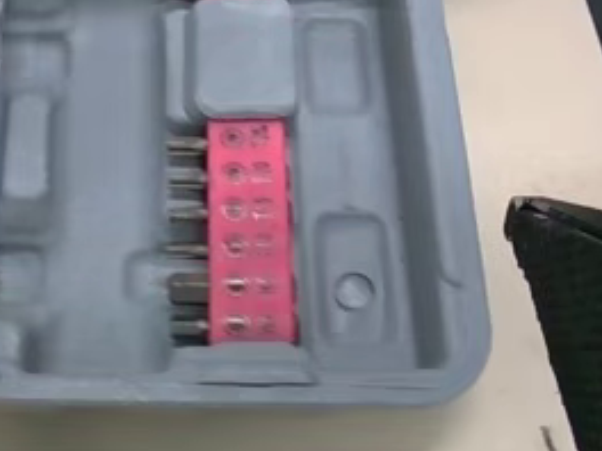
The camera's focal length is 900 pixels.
[INFO] sensor-to-point at (404, 411) distance: 175 mm
[INFO] camera depth of the point at (450, 447): 175 mm
[INFO] more distant of the point at (568, 320) / the point at (336, 333): The point at (336, 333)
[INFO] camera depth of the point at (258, 354): 162 mm
